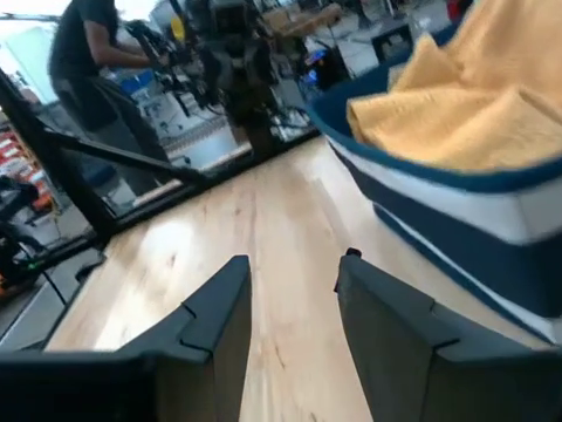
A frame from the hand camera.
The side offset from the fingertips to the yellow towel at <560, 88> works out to 216 millimetres to the right.
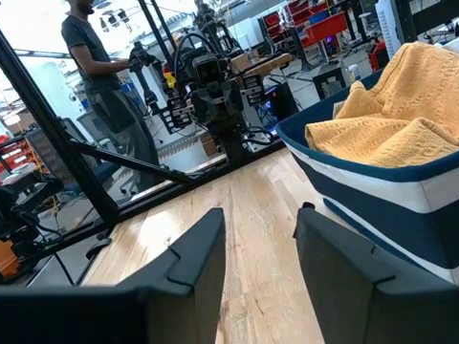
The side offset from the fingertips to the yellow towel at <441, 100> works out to 229 millimetres to the right.
